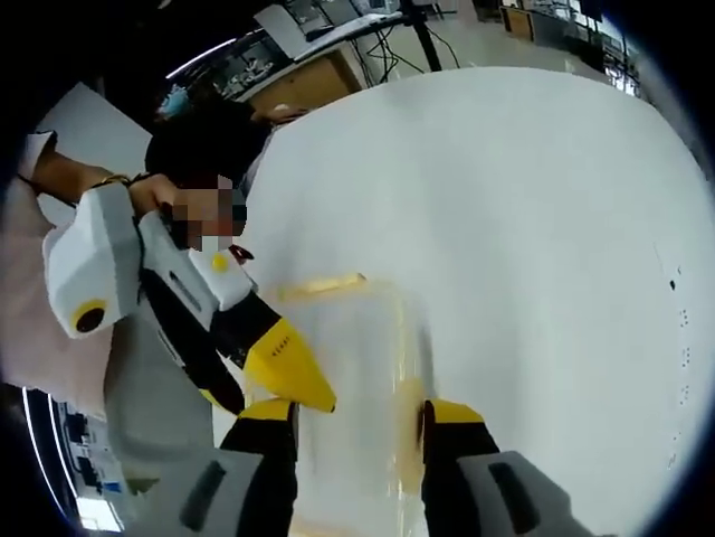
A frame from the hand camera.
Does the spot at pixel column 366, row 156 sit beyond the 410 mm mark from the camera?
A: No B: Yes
A
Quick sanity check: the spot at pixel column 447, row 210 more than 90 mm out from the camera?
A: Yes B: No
A
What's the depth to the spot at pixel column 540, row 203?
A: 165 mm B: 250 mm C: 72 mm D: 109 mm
A
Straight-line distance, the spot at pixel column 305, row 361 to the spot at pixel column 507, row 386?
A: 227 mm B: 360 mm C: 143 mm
C
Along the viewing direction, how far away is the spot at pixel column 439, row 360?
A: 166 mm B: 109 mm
A
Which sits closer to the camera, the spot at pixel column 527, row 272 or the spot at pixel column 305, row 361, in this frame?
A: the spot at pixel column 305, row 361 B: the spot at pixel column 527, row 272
A
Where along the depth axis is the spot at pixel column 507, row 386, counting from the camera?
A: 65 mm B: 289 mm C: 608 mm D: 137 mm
D
